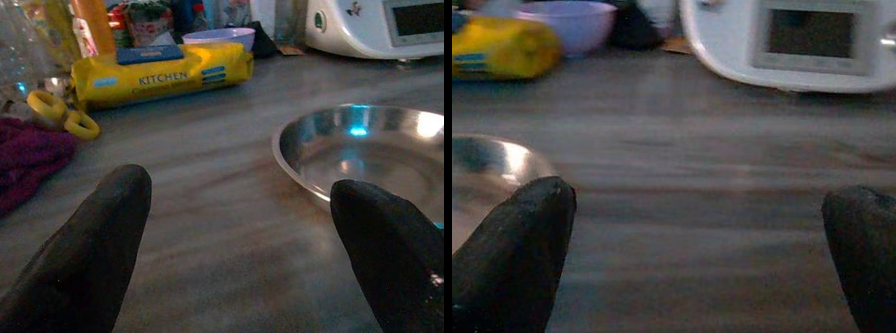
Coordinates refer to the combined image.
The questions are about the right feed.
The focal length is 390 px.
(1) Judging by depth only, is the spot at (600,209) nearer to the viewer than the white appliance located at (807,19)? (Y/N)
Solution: Y
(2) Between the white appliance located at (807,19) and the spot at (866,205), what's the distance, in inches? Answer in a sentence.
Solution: Measured point to point, the white appliance located at (807,19) and the spot at (866,205) are 14.8 in apart.
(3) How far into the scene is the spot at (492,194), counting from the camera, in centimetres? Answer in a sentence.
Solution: Seen from the camera, the spot at (492,194) lies at a depth of 21.8 cm.
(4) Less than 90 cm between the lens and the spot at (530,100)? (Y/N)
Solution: Y
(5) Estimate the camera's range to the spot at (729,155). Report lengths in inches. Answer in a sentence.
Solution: In camera coordinates, the spot at (729,155) has a depth of 11.9 in.
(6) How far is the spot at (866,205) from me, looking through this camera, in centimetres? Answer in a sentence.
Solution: The estimated depth of the spot at (866,205) from the camera is 8.6 cm.
